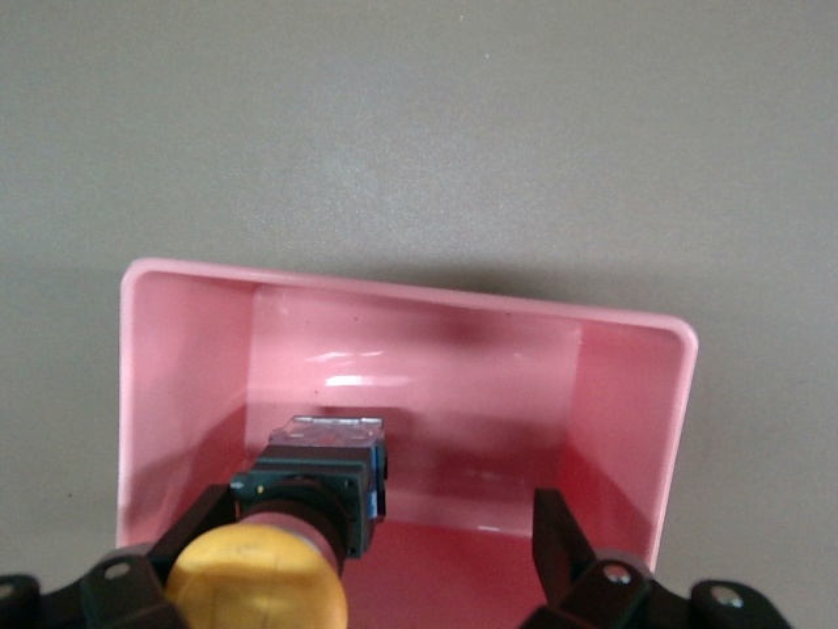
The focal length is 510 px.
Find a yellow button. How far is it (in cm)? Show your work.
Position in the image: (262, 585)
Edge pixels: (170, 575), (337, 575)
Size in pixels = 337 − 170 = 167 px
Actual size ≈ 3.4 cm
Depth = focal length × actual size / size in pixels = 510 × 3.4 / 167 = 10.4 cm
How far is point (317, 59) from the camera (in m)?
0.186
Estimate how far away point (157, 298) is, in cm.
13.4
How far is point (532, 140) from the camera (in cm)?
18.8
